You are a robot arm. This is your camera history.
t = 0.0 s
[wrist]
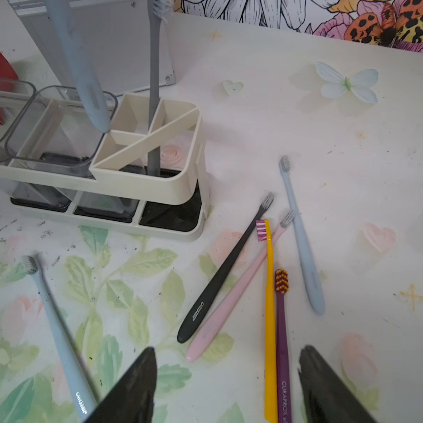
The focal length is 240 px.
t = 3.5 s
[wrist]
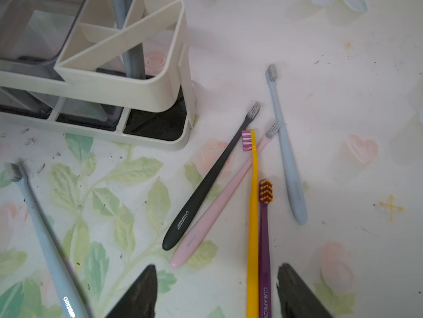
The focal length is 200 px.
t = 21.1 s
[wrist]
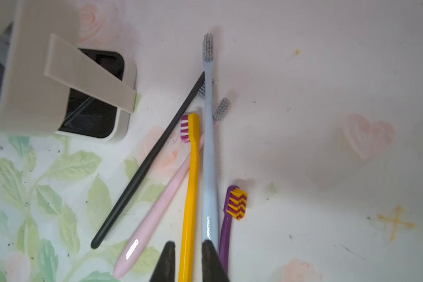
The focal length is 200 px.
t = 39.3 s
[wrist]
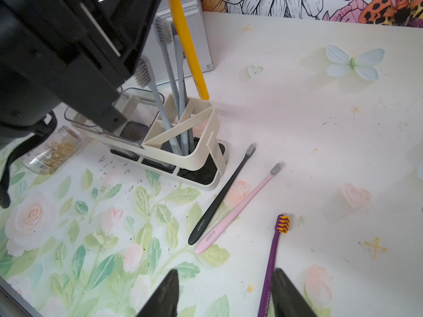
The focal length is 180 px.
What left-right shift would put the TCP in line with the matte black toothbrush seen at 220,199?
left: 9 millimetres
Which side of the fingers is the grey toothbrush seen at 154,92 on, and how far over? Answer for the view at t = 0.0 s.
left: 63 millimetres
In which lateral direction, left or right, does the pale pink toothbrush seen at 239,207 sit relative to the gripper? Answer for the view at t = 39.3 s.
right
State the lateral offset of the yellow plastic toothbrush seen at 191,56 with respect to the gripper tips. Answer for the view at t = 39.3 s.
left: 31 millimetres
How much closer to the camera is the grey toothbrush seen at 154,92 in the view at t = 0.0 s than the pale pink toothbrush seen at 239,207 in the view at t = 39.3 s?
98 millimetres
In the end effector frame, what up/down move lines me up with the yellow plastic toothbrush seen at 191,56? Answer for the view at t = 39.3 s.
up: 100 millimetres
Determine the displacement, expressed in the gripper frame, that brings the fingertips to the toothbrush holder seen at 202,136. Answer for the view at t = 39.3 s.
left: 27 millimetres / up: 26 millimetres / forward: 147 millimetres
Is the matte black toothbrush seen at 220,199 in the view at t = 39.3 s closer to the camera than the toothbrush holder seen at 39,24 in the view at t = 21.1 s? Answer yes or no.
no
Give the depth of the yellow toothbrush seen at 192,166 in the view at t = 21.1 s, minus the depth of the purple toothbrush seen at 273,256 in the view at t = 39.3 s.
-80 millimetres
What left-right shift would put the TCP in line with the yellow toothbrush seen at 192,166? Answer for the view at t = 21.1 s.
right: 4 millimetres
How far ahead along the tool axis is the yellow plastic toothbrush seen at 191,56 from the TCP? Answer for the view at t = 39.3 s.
130 millimetres
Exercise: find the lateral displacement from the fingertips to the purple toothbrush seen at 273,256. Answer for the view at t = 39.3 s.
right: 68 millimetres
